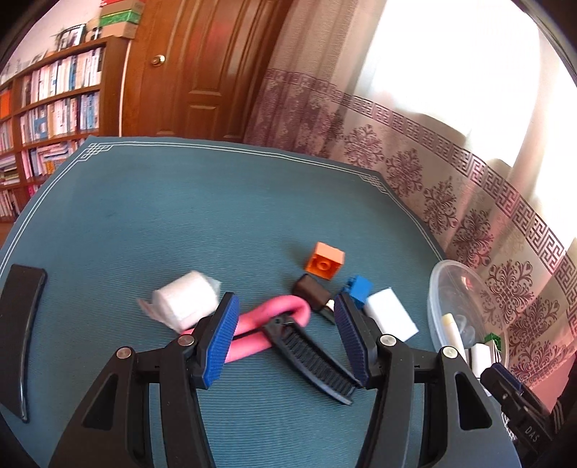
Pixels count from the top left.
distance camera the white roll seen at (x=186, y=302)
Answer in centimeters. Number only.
14.2
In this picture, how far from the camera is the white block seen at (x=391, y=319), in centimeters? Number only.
19.1
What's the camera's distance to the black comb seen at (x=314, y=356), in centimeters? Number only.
15.4
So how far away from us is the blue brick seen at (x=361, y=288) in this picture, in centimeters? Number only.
20.6
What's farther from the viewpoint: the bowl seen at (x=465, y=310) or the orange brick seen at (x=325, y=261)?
bowl
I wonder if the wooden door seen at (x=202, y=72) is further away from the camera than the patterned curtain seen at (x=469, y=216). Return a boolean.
True
